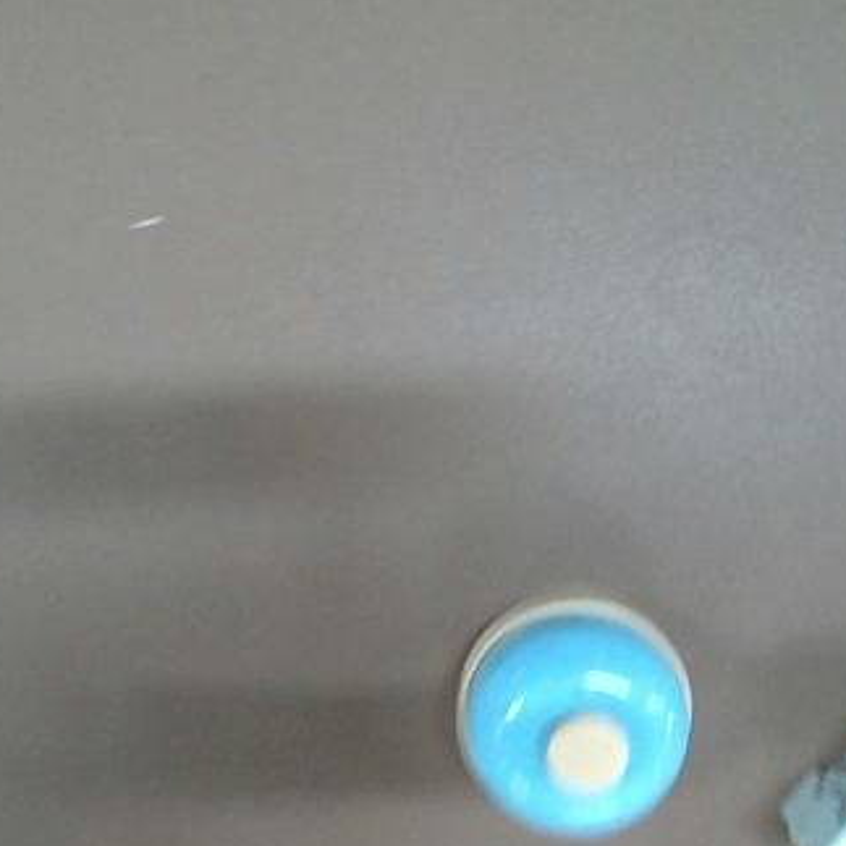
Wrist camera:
Input: For a grab at the centre of this view, which way should the robot correct to get the light blue domed bell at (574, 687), right or left?
Output: Right
Input: Turn this picture through a full turn: is the light blue domed bell then on the right or left of it?
Output: Right
